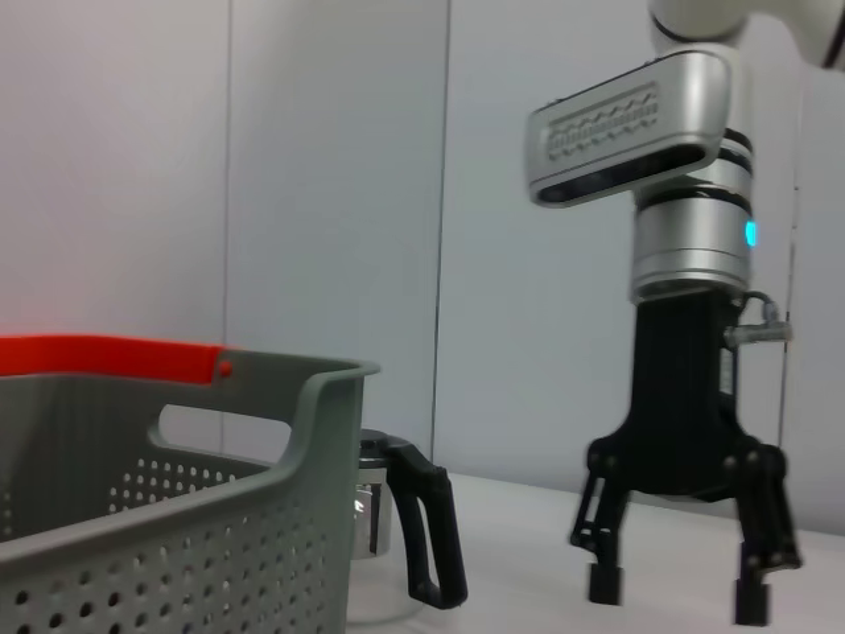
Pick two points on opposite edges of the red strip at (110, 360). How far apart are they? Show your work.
Real size ≈ 2.4 cm
Edges: (110, 376), (111, 337)
Size in the image = √((111 − 110)² + (376 − 337)²) = 39 px
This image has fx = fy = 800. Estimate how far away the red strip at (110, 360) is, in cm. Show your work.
Depth = focal length × real size / size in the image = 800 × 2.4 / 39 = 49.2 cm
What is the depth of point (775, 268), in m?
0.82
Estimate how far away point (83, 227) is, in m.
0.54
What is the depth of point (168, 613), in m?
0.28
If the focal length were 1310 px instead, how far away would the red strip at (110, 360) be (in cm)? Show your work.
Depth = focal length × real size / size in the image = 1310 × 2.4 / 39 = 80.6 cm
